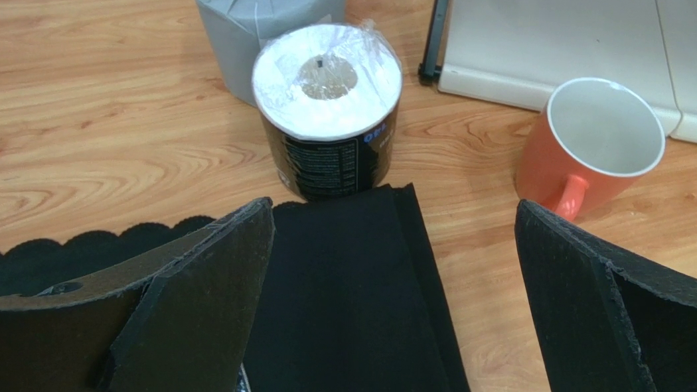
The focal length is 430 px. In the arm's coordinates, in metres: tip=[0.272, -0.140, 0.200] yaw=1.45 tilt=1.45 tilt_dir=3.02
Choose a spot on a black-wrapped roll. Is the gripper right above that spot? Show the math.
Black-wrapped roll: at (330, 129)
Spot straight below the gripper: (372, 324)
Offset right in the image ≈ -0.035 m
Offset up in the image ≈ 0.096 m
Image right, in the arm's axes = (cos(yaw), sin(yaw)) = (cos(1.45), sin(1.45)) = (0.121, 0.993)
Image up, in the arm's axes = (-sin(yaw), cos(yaw)) = (-0.993, 0.121)
Move = offset right × image right + offset up × image up = -0.035 × (0.121, 0.993) + 0.096 × (-0.993, 0.121) = (-0.100, -0.023) m
Target = tip + move = (0.272, -0.140) + (-0.100, -0.023) = (0.172, -0.163) m
Length of the move = √((-0.100)² + (-0.023)²) = 0.103 m
Lined up (within 0.02 m)? 0.103 ≥ 0.02, so no
